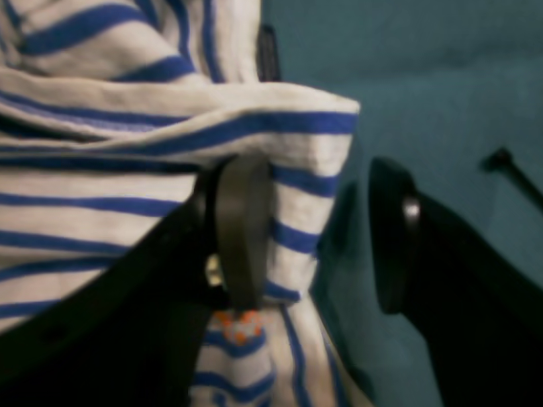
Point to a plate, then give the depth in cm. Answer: I don't see any plate in this image.
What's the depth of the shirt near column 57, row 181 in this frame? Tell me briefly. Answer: About 12.8 cm from the camera.
